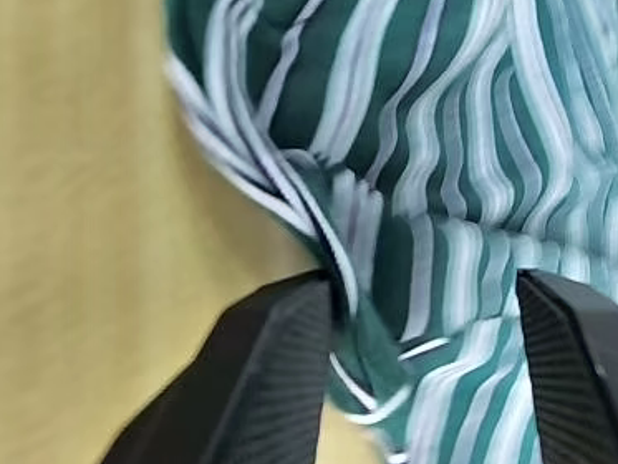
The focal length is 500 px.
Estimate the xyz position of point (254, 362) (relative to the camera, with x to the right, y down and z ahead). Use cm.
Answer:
(-0.7, 1.7, 6.5)

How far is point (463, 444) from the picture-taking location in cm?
14.2

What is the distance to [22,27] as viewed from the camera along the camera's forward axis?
11.1cm

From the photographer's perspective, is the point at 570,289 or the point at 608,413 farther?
the point at 570,289

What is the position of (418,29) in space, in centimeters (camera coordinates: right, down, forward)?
(3.5, -6.4, 15.7)

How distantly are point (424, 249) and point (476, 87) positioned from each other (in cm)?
7.4

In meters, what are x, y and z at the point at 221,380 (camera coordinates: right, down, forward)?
(-0.011, 0.018, 0.063)

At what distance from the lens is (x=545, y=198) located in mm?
194

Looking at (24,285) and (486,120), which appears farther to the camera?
(486,120)

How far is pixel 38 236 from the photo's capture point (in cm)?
10.3

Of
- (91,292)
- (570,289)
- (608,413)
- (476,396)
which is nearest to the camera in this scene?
(608,413)

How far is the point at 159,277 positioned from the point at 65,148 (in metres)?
0.031

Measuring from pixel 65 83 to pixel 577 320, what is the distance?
4.21 inches

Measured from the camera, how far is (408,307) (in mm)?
132

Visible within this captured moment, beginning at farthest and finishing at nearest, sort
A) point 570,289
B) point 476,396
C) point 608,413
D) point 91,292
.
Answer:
point 476,396 > point 91,292 > point 570,289 > point 608,413

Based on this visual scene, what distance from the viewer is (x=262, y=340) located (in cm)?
6.8

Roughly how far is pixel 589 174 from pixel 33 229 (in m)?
0.220

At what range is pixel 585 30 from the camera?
0.258 m

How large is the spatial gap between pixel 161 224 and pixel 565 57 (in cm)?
21.1

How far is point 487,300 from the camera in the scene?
14.5 centimetres

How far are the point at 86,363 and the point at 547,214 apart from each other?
170mm

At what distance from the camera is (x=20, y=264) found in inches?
3.96

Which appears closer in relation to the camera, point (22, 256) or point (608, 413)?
point (608, 413)
